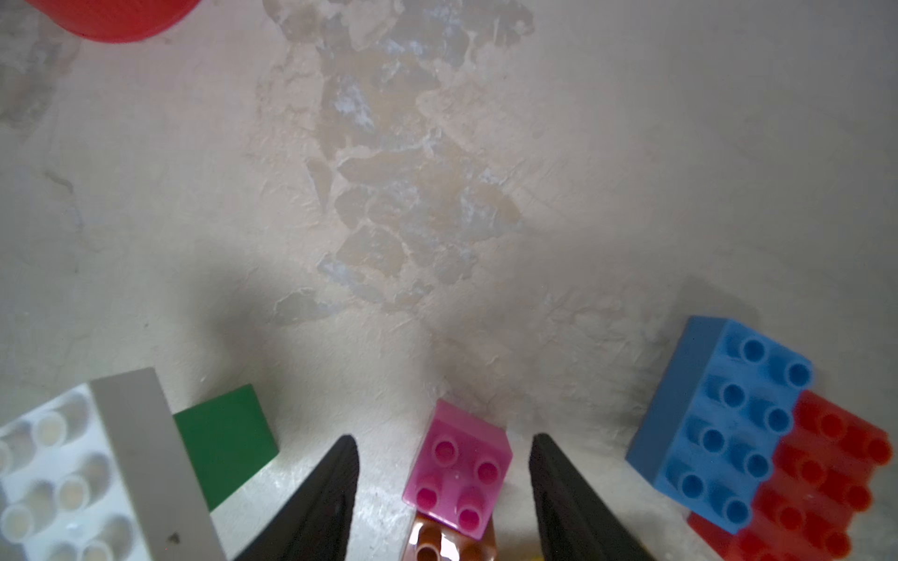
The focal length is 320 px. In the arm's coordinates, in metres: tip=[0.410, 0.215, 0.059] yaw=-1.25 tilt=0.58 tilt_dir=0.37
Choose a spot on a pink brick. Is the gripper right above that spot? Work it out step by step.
Pink brick: at (459, 478)
Spot straight below the gripper: (447, 432)
Gap right in the picture ≈ 0.004 m
Gap up in the picture ≈ -0.015 m
Picture right, in the arm's axes = (cos(yaw), sin(yaw)) = (cos(-1.25), sin(-1.25)) = (0.315, -0.949)
Picture up, in the arm's axes = (-sin(yaw), cos(yaw)) = (0.949, 0.315)
Move = gap right · picture right + gap up · picture up = 0.004 · (0.315, -0.949) + (-0.015) · (0.949, 0.315) = (-0.013, -0.009) m
New position = tip + move = (0.410, 0.215) + (-0.013, -0.009) = (0.397, 0.206) m
Length of the move = √((-0.013)² + (-0.009)²) = 0.016 m
Lined up (within 0.02 m)? 0.016 < 0.02, so yes
